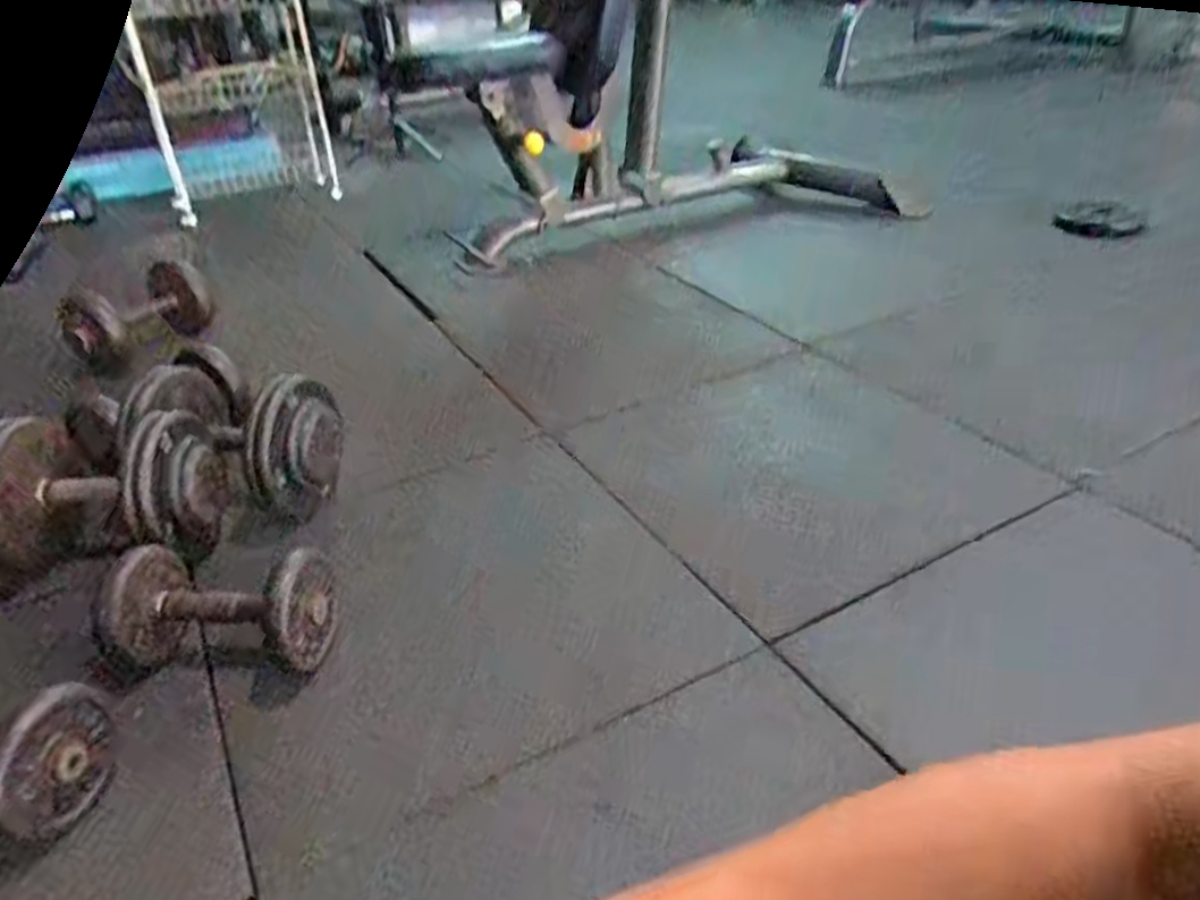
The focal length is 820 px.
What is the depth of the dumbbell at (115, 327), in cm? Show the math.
Edges: (63, 339), (210, 290)
True size ≈ 25.6 cm
Apparent size = √((210 - 63)² + (339 - 290)²) = 155 px
Depth = focal length · true size / apparent size = 820 · 25.6 / 155 = 135.4 cm
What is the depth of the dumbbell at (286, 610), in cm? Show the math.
Edges: (94, 610), (338, 610)
True size ≈ 23.7 cm
Apparent size = 338 - 94 = 244 px
Depth = focal length · true size / apparent size = 820 · 23.7 / 244 = 79.6 cm
